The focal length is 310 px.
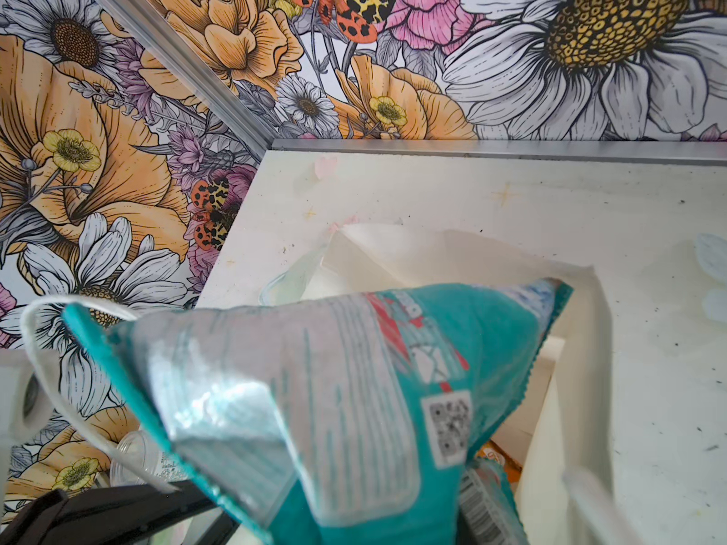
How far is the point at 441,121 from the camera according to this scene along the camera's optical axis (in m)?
0.472

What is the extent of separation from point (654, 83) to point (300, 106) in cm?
51.2

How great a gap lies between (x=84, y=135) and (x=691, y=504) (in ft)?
2.778

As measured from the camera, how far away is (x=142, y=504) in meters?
0.140

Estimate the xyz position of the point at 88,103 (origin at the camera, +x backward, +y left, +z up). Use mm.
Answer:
(-501, 424, 244)

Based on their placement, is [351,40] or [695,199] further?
[351,40]

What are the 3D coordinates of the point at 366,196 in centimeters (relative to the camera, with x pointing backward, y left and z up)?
(-51.7, -0.7, 11.6)

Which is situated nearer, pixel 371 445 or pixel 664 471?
pixel 371 445

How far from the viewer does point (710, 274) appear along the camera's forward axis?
28.0cm

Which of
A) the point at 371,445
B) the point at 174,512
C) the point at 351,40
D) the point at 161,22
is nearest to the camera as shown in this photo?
the point at 371,445

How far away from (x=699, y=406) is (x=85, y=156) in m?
0.827

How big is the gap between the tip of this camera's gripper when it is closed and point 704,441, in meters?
0.337

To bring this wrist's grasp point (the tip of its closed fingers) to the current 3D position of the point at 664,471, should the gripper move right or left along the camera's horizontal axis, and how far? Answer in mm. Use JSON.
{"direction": "right", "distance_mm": 261}

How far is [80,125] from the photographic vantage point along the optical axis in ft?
1.634

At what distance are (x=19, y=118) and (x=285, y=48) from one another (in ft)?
1.232

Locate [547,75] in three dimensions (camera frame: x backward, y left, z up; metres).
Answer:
(-0.345, -0.206, 0.205)

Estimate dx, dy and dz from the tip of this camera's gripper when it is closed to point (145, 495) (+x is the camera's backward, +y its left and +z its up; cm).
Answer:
(-5.4, 10.7, -4.5)

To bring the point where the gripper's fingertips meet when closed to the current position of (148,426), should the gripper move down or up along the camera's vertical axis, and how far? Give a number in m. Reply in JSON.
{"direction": "up", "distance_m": 0.025}

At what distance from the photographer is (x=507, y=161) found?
0.420 meters

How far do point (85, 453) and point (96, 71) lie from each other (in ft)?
2.053

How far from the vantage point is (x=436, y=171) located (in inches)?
18.45

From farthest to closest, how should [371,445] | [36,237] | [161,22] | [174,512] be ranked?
[161,22] → [36,237] → [174,512] → [371,445]

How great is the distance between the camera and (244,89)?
24.29 inches

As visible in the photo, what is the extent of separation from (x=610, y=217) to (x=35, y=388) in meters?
0.480

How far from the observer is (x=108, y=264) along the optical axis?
21.87 inches

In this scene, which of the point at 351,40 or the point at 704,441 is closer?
the point at 704,441

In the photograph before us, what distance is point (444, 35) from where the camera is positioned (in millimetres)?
355
